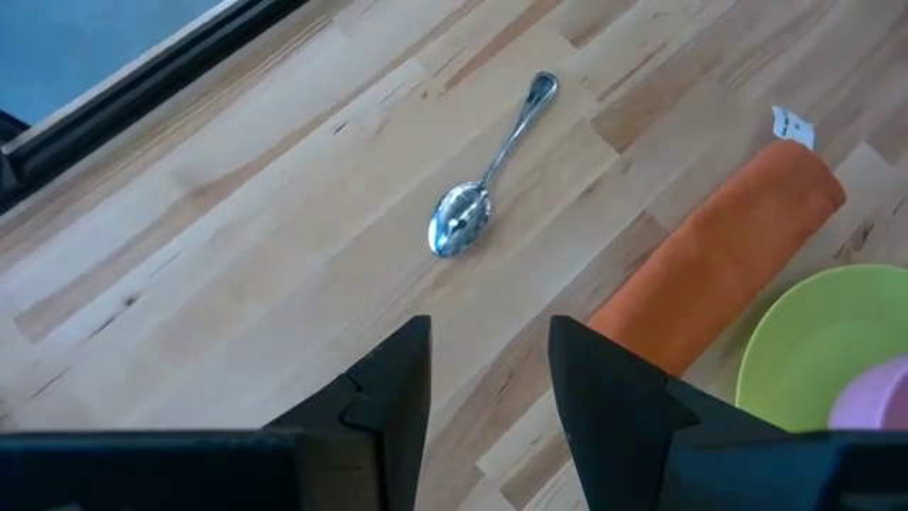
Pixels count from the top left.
**Question:** Tell me the sideways distance I'd have to cover to line up with the spoon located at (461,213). (Unit: cm)
**Answer:** 0.8 cm left

**Question:** How far past the fingertips, in the pointing direction, is the spoon? (Unit: cm)
**Answer:** 24.4 cm

**Question:** how far is the plate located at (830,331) off the gripper centerline, left or right? (Unit: cm)
**Answer:** 28.4 cm right

**Question:** How far should the end effector advance along its axis to be level with the plate? (Unit: cm)
**Answer:** 22.3 cm

